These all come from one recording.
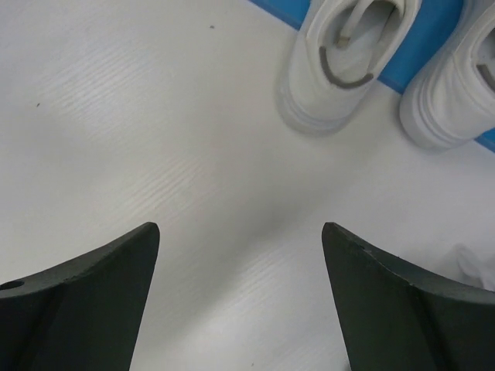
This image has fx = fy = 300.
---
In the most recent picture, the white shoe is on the right.
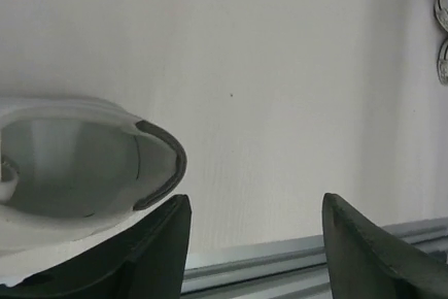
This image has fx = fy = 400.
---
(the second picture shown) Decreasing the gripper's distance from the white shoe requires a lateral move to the left.
